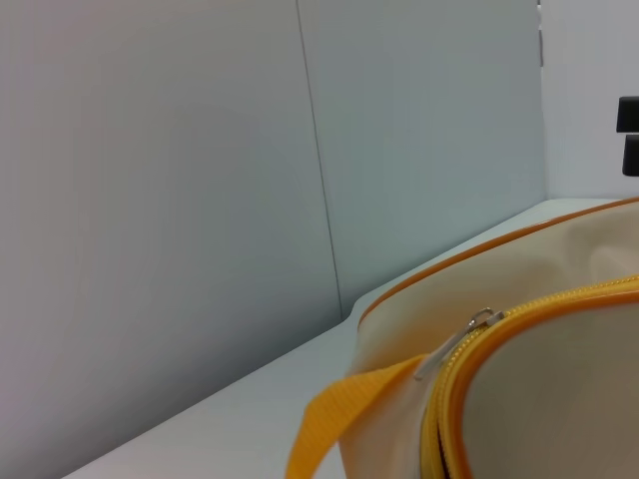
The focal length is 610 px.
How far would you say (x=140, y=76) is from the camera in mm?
390

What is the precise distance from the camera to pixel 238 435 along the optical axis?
14.16 inches

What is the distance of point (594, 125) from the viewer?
2.454 ft

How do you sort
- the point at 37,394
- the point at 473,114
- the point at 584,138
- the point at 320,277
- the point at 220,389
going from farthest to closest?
1. the point at 584,138
2. the point at 473,114
3. the point at 320,277
4. the point at 220,389
5. the point at 37,394

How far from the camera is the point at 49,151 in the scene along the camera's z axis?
0.35 m

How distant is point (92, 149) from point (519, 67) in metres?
0.54

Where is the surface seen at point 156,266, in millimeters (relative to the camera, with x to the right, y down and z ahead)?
(-104, 16, 407)

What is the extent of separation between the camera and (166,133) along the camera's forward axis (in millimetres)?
405

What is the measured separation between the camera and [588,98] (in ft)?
2.44

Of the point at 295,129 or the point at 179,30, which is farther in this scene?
the point at 295,129

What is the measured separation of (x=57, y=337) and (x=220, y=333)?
0.390 feet

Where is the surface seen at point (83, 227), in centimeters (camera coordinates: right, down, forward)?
(-13.8, -0.9, 36.9)

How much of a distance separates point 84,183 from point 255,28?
0.18 meters

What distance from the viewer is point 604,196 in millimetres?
768

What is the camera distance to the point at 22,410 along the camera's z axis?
35.4cm

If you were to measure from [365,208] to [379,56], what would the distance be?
5.40 inches

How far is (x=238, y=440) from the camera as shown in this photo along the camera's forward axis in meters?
0.35

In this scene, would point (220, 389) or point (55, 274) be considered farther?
point (220, 389)

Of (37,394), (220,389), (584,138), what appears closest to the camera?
(37,394)

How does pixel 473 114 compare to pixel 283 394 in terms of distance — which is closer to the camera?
pixel 283 394

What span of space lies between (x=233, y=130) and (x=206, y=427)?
20.7 centimetres

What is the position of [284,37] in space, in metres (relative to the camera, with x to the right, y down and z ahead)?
(-0.022, -0.159, 0.473)

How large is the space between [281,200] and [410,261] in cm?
18.7
